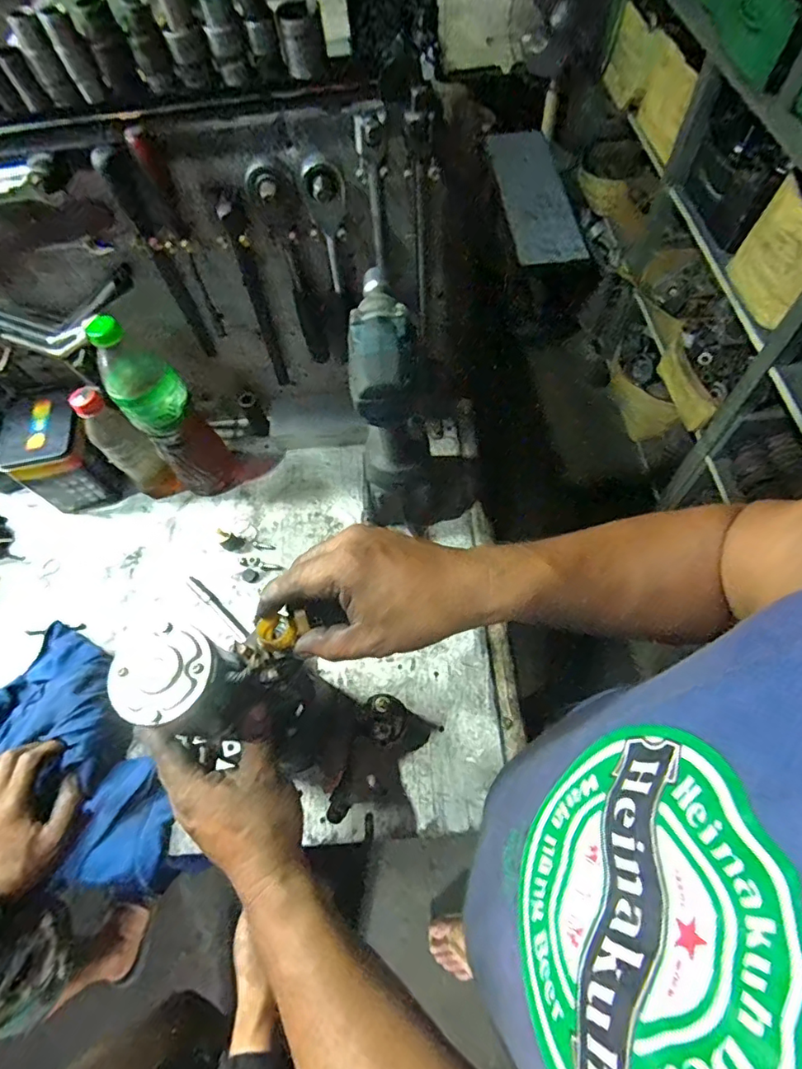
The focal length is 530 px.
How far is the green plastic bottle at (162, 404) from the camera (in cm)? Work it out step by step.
Edge pixels: (89, 319), (229, 489)
Real size parallel to the image plane ≈ 27.2 cm
Size in pixels = sqrt((229 - 89)^2 + (489 - 319)^2) = 220 px
Distance = focal length * real size / size in pixels = 530 * 27.2 / 220 = 65.5 cm
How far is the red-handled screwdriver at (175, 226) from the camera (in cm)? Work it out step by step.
Edge pixels: (141, 124), (214, 333)
Real size parallel to the image plane ≈ 22.7 cm
Size in pixels = sqrt((214 - 141)^2 + (333 - 124)^2) = 221 px
Distance = focal length * real size / size in pixels = 530 * 22.7 / 221 = 54.4 cm
